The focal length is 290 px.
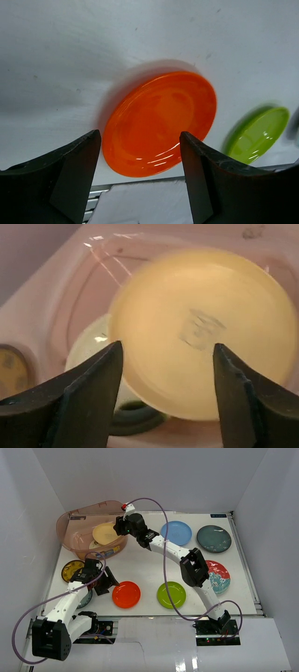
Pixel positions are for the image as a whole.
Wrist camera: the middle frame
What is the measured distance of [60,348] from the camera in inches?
16.20

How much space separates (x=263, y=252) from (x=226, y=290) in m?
0.093

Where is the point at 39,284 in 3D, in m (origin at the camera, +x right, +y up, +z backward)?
(-0.172, 0.082, -0.478)

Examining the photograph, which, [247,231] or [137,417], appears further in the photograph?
[247,231]

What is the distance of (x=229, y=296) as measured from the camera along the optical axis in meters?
0.316

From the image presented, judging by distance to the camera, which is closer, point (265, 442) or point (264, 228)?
point (265, 442)

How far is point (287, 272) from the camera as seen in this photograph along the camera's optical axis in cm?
33.8

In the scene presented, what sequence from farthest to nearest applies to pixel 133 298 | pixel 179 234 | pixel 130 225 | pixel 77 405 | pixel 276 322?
pixel 130 225
pixel 179 234
pixel 133 298
pixel 276 322
pixel 77 405

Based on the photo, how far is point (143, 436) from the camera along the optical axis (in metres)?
0.313

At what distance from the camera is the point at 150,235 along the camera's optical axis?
0.439 m

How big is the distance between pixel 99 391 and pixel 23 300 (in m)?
0.410

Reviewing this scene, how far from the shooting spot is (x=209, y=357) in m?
0.294

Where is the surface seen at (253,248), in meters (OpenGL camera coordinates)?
(0.137, 0.116, -0.367)

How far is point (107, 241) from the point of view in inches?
18.31

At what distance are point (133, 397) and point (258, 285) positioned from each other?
0.182 metres

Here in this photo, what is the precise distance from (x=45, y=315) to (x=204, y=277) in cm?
24.6

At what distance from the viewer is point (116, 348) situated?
13.9 centimetres
